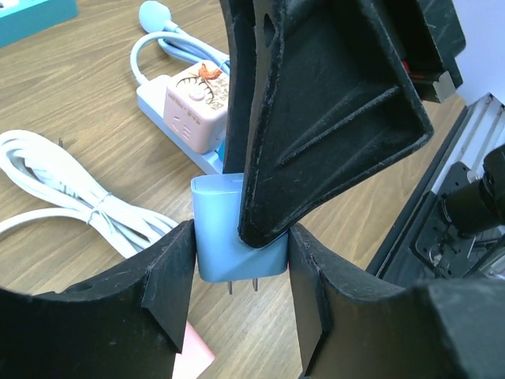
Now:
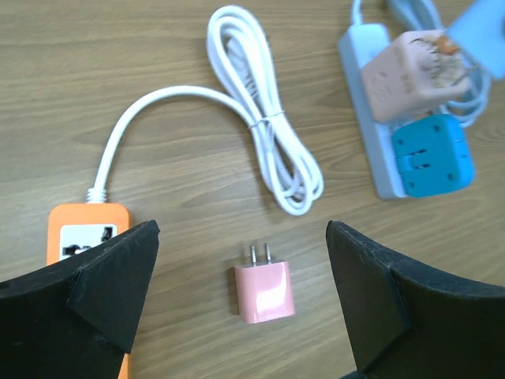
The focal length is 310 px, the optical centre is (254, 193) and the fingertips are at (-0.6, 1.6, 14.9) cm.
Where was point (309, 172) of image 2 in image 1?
[160, 231]
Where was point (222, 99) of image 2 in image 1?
[48, 213]
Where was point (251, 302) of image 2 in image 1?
out of view
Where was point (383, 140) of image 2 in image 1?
[214, 164]
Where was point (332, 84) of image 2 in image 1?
[152, 140]
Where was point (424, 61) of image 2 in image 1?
[196, 94]
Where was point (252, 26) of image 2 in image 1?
[34, 139]
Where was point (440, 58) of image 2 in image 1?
[208, 84]
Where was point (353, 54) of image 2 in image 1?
[152, 110]
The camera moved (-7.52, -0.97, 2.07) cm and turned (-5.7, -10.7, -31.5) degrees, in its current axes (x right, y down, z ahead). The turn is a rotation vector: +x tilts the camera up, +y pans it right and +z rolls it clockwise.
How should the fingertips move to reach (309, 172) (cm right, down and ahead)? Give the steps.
Match in image 1: (160, 231)
Lens distortion: small
Without the rotation = (160, 231) rotated by (5.7, 10.7, 31.5) degrees = (220, 163)
Parallax in x = 220 − 309 = -89 px
Pixels from centre = 220 − 254 = -34 px
Depth = (focal length × move right − pixels from centre × move ahead) ÷ parallax = (310 × (-7.52) − (-34) × 2.07) ÷ (-89) = (-2331.2 − (-70.38)) ÷ (-89) = -2260.82 ÷ (-89) = 25.4 cm
Right of the camera = (x − centre x) × depth ÷ focal length = (309 − 254) × 25.4 ÷ 310 = 4.5 cm
Down from the camera = (y − centre y) × depth ÷ focal length = (172 − 193) × 25.4 ÷ 310 = -1.7 cm
From the fingertips = (right, down, depth) − fingertips = (4.5, -1.7, 25.4) − (-0.6, 1.6, 14.9) = (5.1, -3.3, 10.5) cm
Is that point where the fingertips would close? no
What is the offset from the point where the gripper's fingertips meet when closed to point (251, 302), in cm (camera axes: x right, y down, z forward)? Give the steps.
Match in image 1: out of view, so can't triangulate
Depth ≈ 23.1 cm
Right of the camera = (x − centre x) × depth ÷ focal length = (251 − 254) × 23.1 ÷ 310 = -0.2 cm
Down from the camera = (y − centre y) × depth ÷ focal length = (302 − 193) × 23.1 ÷ 310 = 8.1 cm
From the fingertips = (right, down, depth) − fingertips = (-0.2, 8.1, 23.1) − (-0.6, 1.6, 14.9) = (0.4, 6.5, 8.2) cm
Is that point where the fingertips would close? no
